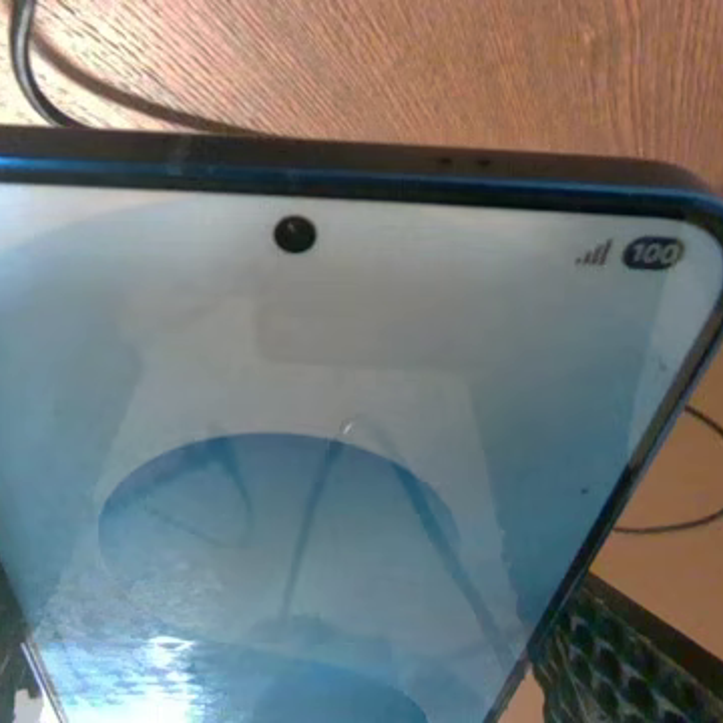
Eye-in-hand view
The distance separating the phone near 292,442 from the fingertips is 3.8 centimeters.
